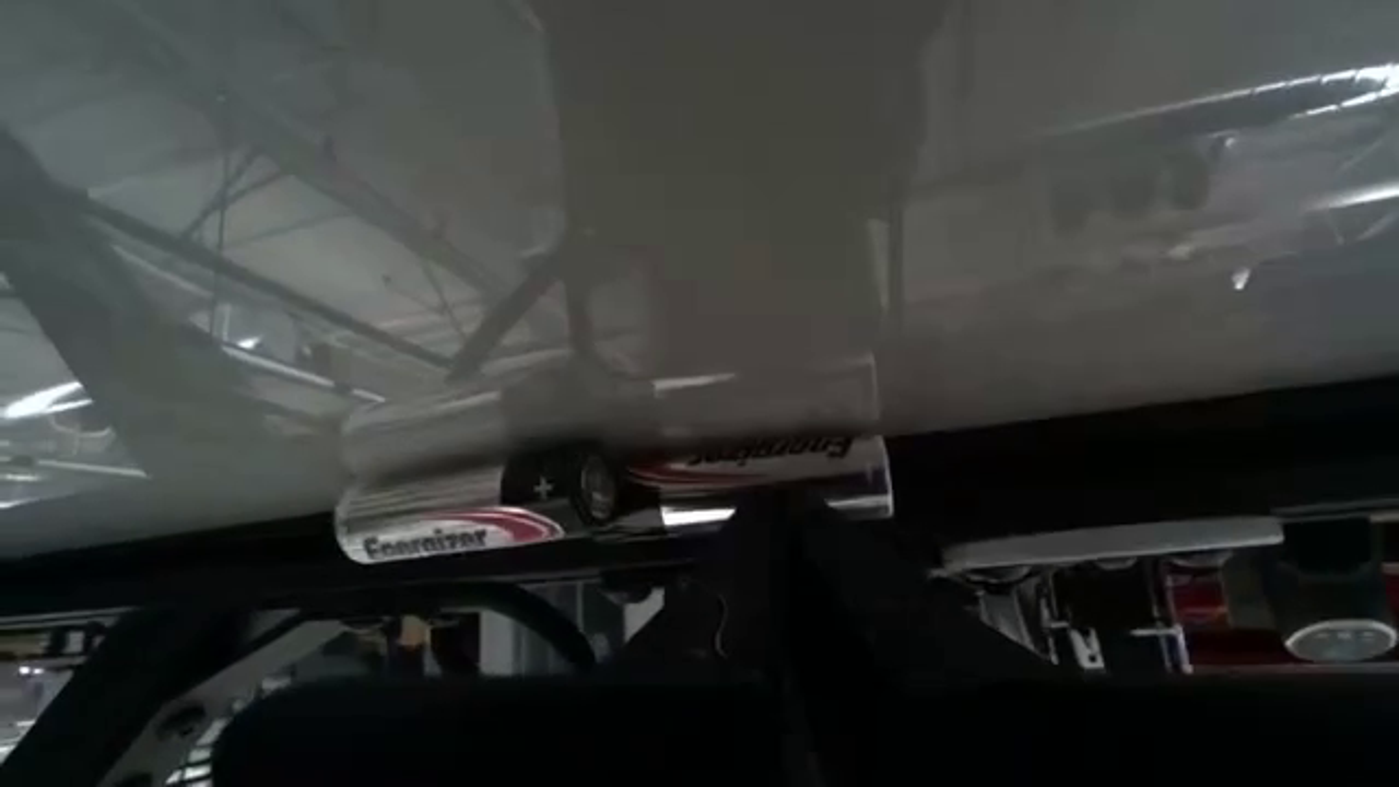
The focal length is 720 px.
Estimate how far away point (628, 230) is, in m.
0.068
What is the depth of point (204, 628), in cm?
17.0
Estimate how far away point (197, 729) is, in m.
0.173
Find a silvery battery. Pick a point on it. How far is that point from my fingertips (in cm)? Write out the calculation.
Where the fingertips would meet: at (773, 518), depth ≈ 10.9 cm
Silvery battery: at (565, 492), depth ≈ 11.5 cm
Forward = object depth - fingertip depth = 11.5 - 10.9 = 0.6 cm
Right of the fingertips ≈ -3.3 cm
Down from the fingertips ≈ -0.3 cm
Distance = √(forward² + right² + down²) = √(0.6² + (-3.3)² + (-0.3)²) = 3.4 cm
